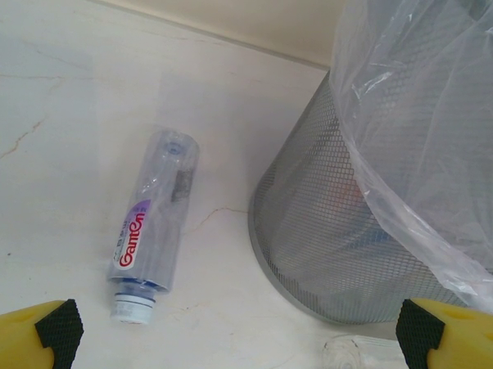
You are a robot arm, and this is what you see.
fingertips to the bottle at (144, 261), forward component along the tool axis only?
14.0 centimetres
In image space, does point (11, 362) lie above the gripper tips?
no
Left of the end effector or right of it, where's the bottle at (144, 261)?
left
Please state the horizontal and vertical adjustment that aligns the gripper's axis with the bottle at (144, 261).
7.2 centimetres to the left, 8.7 centimetres down
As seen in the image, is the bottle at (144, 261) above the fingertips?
yes
